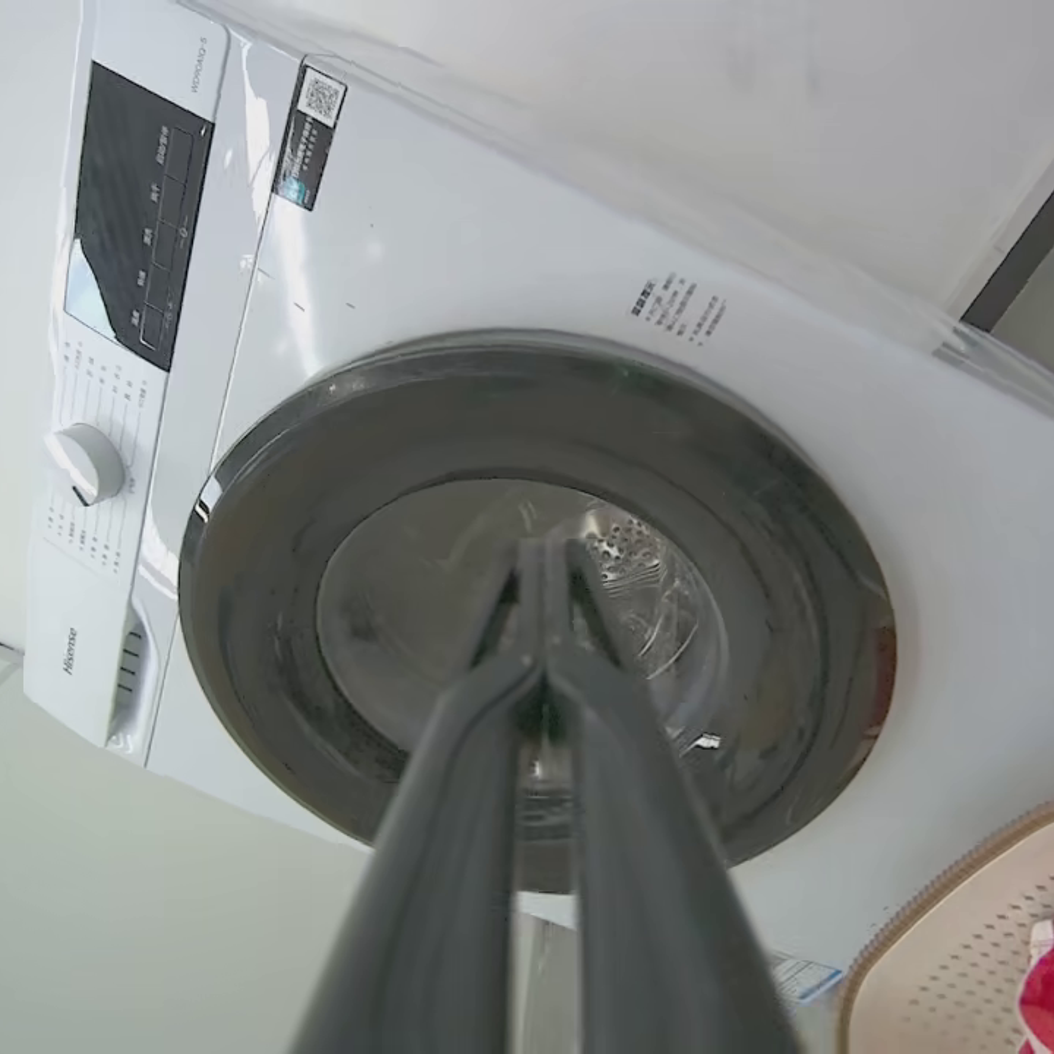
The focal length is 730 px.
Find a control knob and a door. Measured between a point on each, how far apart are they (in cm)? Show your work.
Control knob: pixel (90, 461), depth ~ 48.7 cm
Door: pixel (773, 584), depth ~ 44.6 cm
Difference in the image plane ~ 45.4 cm
Depth difference = 48.7 - 44.6 = 4.1 cm
Distance = sqrt(difference in the image plane**2 + depth difference**2) = sqrt(45.4**2 + 4.1**2) = 45.6 cm
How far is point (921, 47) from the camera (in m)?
0.799
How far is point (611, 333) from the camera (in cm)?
40.5
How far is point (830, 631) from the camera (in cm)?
45.0
